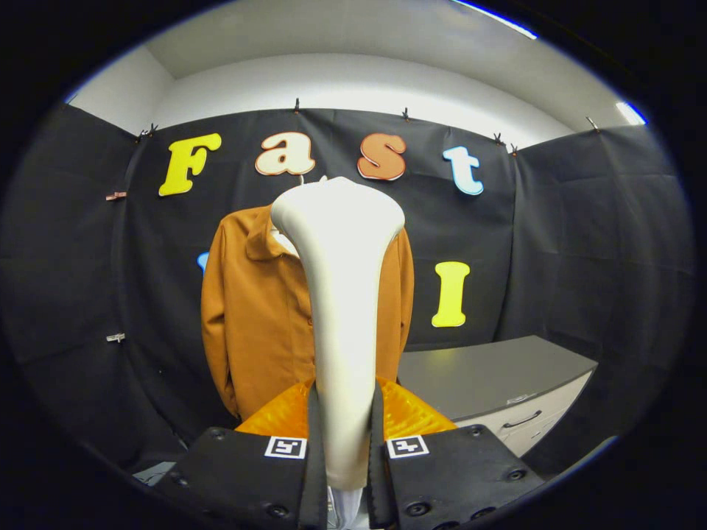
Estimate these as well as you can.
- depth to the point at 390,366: 446 mm
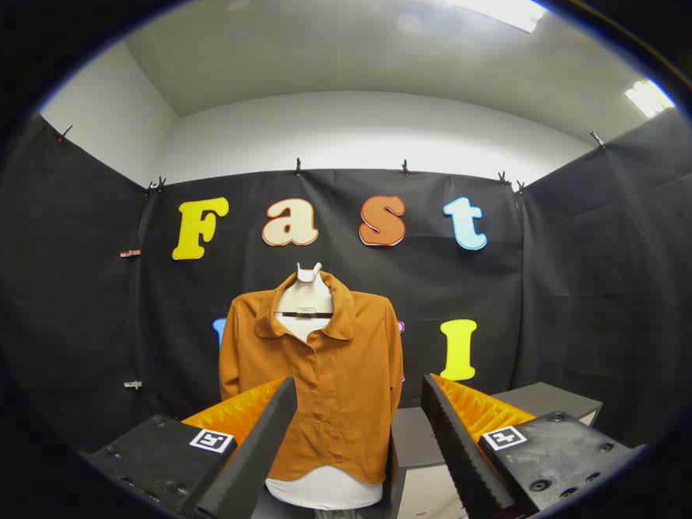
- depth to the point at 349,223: 1058 mm
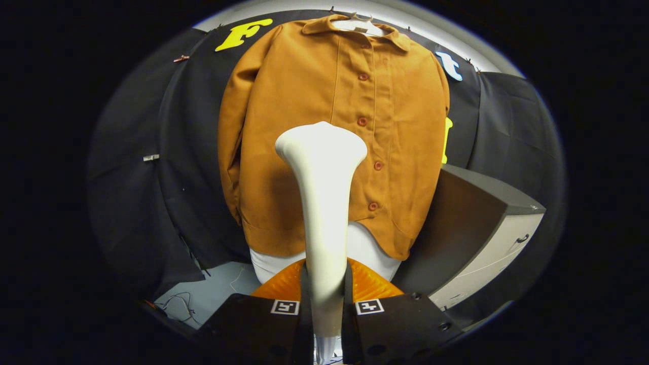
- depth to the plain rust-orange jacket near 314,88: 212 mm
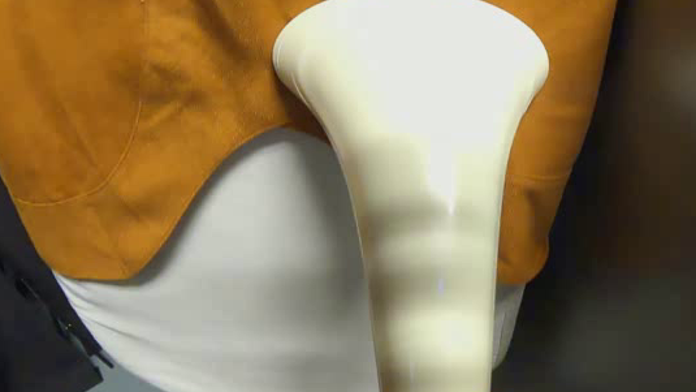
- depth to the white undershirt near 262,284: 245 mm
